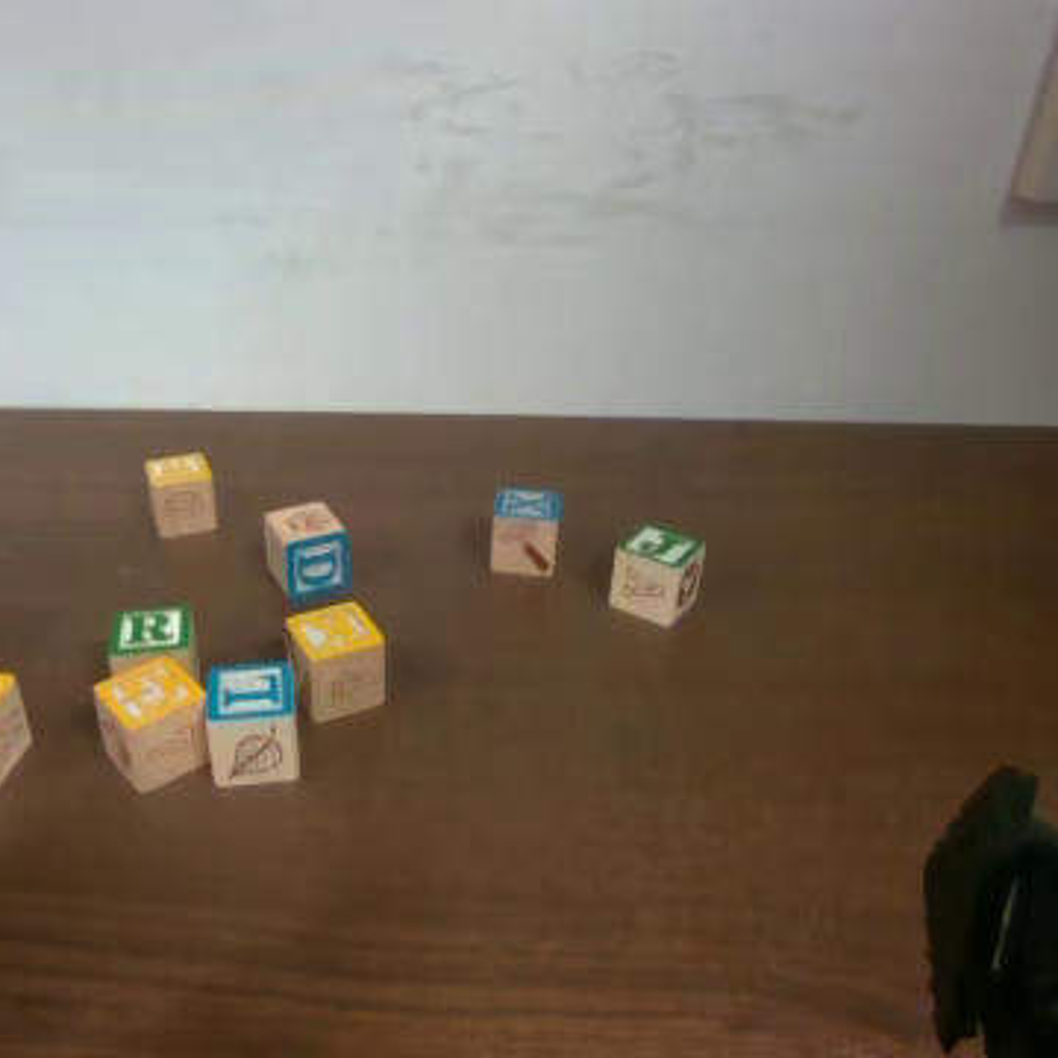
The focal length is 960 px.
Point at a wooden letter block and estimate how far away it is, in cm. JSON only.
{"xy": [148, 700], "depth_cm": 33.4}
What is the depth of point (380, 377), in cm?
63.6
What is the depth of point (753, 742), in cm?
36.2
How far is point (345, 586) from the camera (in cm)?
45.6
